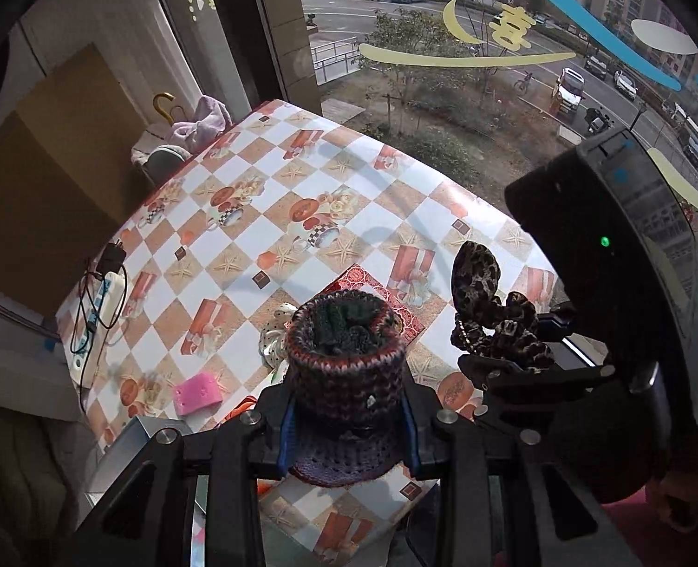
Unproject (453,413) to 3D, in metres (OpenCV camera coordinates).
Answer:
(0.033, 0.040, 0.078)

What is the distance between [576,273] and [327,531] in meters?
0.367

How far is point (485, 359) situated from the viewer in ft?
0.490

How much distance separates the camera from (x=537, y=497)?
41mm

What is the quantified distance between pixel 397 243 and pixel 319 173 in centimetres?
19.9

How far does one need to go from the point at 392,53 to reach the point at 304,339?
54.8cm

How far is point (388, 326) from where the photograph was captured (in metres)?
0.094

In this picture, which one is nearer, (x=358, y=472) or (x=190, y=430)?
(x=358, y=472)

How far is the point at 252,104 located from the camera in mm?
716

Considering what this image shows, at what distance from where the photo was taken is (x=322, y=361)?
0.246ft

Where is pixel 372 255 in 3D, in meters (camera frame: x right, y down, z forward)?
(0.033, -0.040, 0.403)

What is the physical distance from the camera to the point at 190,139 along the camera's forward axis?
0.663 m

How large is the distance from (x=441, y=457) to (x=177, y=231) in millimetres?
548

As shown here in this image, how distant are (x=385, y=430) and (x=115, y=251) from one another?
1.963 ft

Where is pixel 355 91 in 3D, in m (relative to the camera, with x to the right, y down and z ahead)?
(0.044, -1.346, 1.675)

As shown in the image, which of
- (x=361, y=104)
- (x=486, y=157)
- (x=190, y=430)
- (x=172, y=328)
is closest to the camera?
(x=190, y=430)

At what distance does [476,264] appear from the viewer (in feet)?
0.550

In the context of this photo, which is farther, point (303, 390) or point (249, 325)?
point (249, 325)

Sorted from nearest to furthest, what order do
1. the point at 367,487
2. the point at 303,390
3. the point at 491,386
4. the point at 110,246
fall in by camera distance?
the point at 303,390, the point at 491,386, the point at 367,487, the point at 110,246

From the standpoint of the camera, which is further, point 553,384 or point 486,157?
point 486,157

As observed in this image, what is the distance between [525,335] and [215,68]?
4.900 ft

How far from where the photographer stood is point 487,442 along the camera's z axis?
0.223 ft

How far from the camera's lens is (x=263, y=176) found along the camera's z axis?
0.495 meters
